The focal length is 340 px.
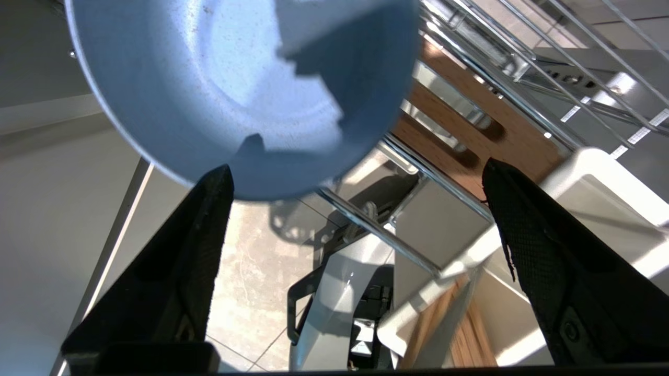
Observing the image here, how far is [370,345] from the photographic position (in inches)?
27.79

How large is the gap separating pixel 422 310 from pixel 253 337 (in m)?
0.97

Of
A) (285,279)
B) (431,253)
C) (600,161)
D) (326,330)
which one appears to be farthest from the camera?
(285,279)

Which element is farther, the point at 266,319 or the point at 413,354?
the point at 266,319

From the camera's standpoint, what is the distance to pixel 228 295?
990 mm

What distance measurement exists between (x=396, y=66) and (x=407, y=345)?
0.16 metres

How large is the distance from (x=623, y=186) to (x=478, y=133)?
69mm

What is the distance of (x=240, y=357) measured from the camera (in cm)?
109.5

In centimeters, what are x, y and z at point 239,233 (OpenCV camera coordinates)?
(-25.1, 10.9, 89.7)

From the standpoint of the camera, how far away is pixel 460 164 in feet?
0.54

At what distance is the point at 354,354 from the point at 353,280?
0.22 meters

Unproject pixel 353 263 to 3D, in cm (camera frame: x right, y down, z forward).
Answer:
(3.2, 12.4, 59.3)

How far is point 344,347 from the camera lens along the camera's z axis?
0.67 meters

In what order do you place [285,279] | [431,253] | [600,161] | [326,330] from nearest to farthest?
[600,161] < [431,253] < [326,330] < [285,279]

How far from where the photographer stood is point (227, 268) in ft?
3.12

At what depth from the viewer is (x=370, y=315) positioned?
67.0cm

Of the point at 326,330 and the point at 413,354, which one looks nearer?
the point at 413,354

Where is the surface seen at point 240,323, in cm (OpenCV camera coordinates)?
(-28.7, 39.9, 102.8)

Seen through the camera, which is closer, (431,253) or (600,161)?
(600,161)

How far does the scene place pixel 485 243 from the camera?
17.7 centimetres

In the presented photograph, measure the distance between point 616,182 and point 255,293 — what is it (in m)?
0.94

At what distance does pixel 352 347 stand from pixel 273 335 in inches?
16.24

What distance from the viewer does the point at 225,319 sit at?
1030 mm
